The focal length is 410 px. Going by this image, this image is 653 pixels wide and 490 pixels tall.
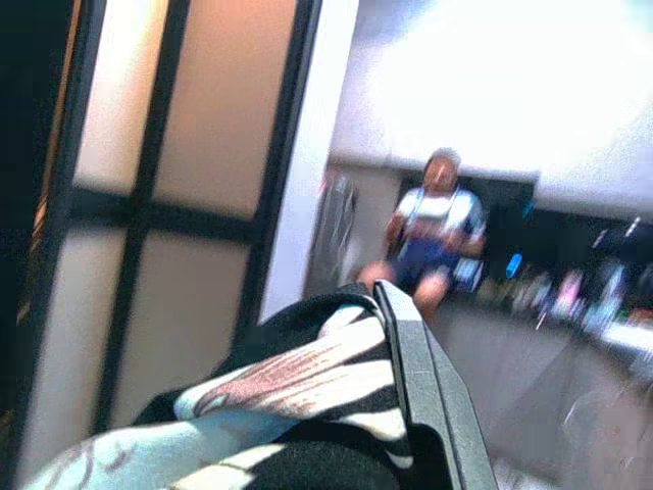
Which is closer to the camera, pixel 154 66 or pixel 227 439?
pixel 227 439

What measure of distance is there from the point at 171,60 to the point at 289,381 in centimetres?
103.5

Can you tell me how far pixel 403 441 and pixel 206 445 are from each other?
3.5 cm

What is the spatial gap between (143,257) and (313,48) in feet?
2.013

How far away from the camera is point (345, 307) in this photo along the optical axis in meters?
0.100

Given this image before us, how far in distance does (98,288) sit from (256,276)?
1.174 ft

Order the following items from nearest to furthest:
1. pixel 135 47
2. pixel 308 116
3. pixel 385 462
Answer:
pixel 385 462 → pixel 135 47 → pixel 308 116

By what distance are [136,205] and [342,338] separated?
92.2 centimetres

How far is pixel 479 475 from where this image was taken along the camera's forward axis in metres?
0.066

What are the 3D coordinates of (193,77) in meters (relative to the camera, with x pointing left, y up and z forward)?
(0.299, 0.369, 0.923)

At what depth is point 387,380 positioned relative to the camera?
7.6 centimetres

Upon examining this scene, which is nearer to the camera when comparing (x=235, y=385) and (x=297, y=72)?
(x=235, y=385)

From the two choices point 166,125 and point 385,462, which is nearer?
point 385,462

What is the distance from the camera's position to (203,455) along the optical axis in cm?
7.2

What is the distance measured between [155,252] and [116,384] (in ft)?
0.979

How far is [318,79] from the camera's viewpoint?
100.7cm

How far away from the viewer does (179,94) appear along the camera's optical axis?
917mm

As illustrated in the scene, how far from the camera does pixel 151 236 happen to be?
3.028 feet

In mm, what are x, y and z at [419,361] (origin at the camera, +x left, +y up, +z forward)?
(-18, -23, 79)

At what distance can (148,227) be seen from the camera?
922mm

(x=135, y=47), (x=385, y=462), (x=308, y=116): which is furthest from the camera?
(x=308, y=116)

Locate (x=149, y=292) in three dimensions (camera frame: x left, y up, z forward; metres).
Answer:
(0.395, -0.113, 0.918)

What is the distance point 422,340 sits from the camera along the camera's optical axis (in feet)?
0.279
